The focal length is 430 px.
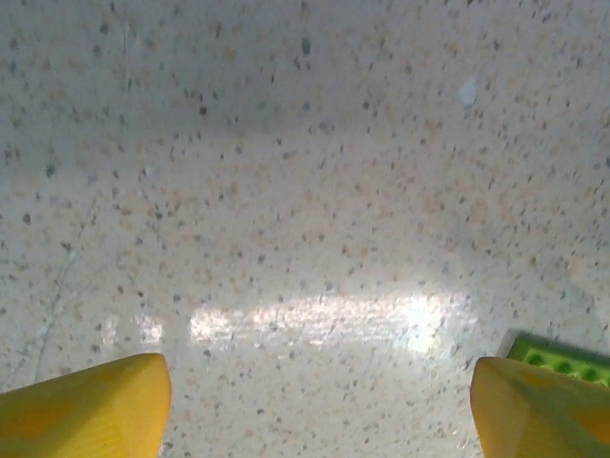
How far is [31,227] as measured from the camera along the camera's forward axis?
0.487 ft

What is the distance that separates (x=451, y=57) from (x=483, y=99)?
0.82 inches

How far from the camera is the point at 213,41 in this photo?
0.141 metres

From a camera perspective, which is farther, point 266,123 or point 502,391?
point 266,123

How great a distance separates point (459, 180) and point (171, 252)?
11.3 cm

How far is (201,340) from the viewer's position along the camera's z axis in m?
0.170

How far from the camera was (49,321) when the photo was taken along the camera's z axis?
0.158 metres

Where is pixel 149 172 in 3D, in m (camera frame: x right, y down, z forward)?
(-0.054, -0.019, 0.150)

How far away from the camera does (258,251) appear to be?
164 millimetres

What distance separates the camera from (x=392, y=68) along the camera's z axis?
0.153 meters

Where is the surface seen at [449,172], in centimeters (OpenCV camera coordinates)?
(5.7, -2.2, 16.7)

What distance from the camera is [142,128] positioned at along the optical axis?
145 mm

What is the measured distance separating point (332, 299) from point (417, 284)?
1.42 inches

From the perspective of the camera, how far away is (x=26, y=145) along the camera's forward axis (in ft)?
0.462

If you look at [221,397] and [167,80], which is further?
[221,397]

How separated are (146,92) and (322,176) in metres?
0.067

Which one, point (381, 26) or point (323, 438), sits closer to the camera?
point (381, 26)
